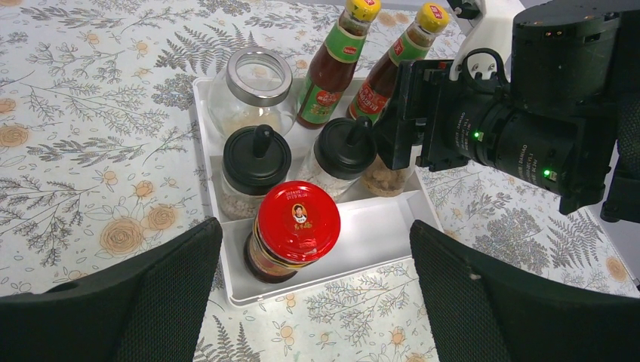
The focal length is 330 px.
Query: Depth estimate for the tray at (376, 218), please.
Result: 17.0in.
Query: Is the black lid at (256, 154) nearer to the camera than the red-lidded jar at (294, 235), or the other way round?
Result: The red-lidded jar.
